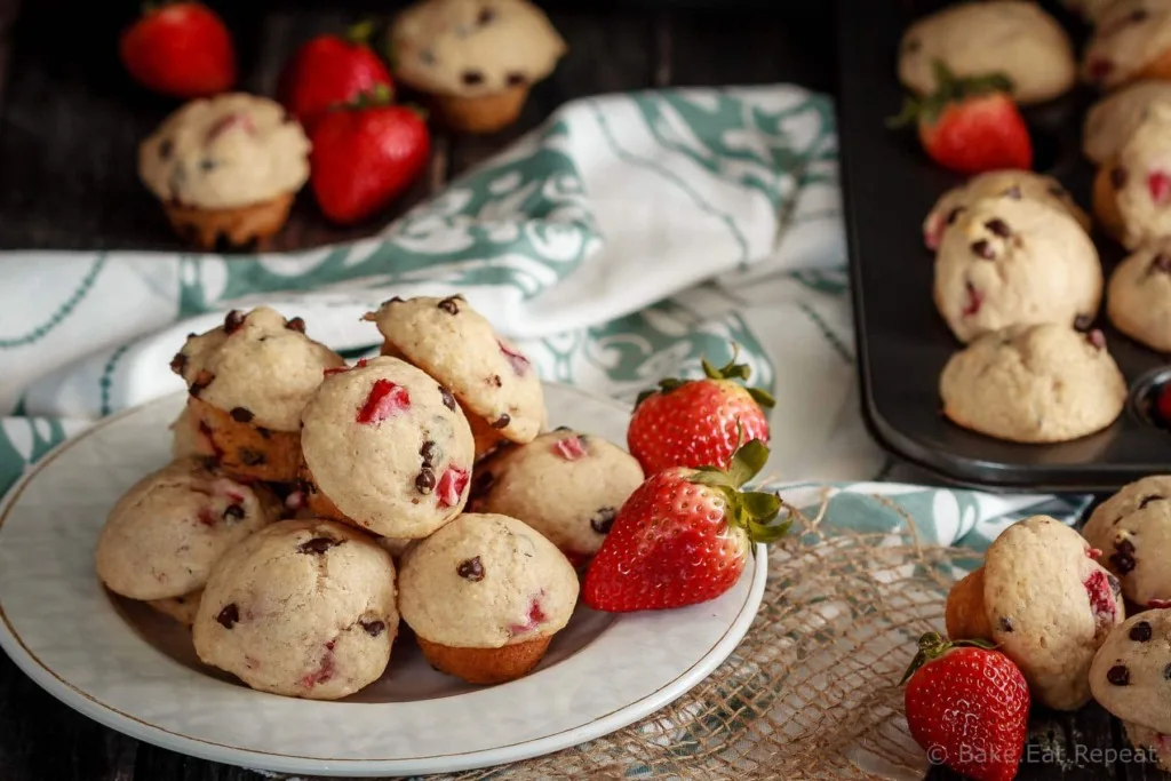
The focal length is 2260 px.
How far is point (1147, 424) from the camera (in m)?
0.634
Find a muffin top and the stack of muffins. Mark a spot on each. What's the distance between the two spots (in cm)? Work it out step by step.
Muffin top: pixel (225, 153), depth ≈ 71.8 cm
Stack of muffins: pixel (363, 502), depth ≈ 49.6 cm
Gap in the image plane ≈ 12.0 cm
Depth gap = 71.8 − 49.6 = 22.2 cm
Distance = √(gap in the image plane² + depth gap²) = √(12.0² + 22.2²) = 25.2 cm
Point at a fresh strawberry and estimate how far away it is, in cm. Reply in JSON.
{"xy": [683, 538], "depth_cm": 50.8}
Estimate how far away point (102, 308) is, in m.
0.672
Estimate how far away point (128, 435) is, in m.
0.585
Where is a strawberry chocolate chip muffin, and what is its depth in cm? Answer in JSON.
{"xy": [300, 611], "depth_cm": 49.6}
